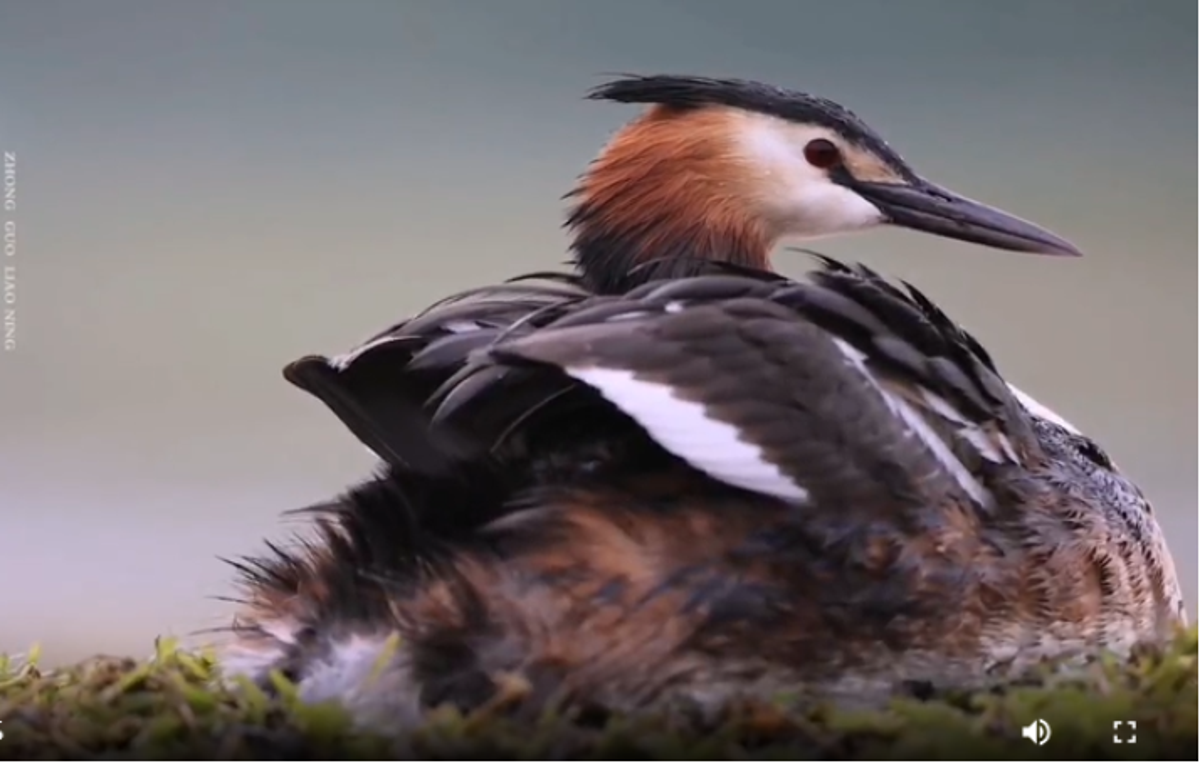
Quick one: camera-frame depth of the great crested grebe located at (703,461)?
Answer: Looks like 48.0 centimetres.
